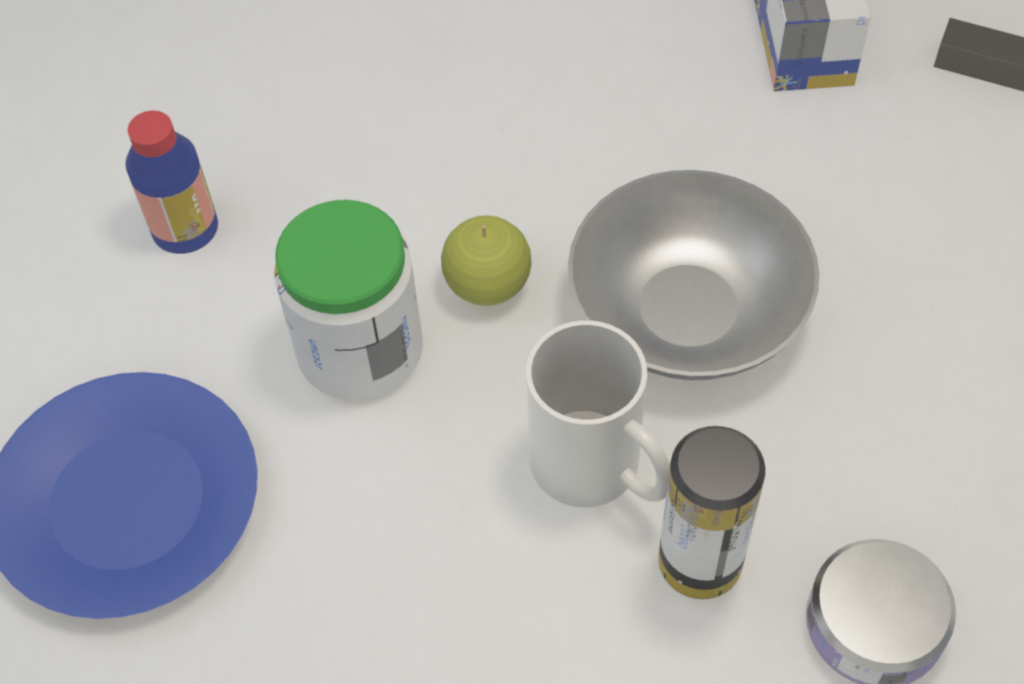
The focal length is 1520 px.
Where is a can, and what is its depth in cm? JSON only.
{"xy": [880, 613], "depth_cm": 89.9}
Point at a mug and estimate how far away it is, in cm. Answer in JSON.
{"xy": [590, 389], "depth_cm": 98.9}
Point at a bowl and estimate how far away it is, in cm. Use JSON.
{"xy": [695, 271], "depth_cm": 107.1}
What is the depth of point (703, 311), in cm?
105.3
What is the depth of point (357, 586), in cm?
95.5
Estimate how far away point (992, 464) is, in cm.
98.8
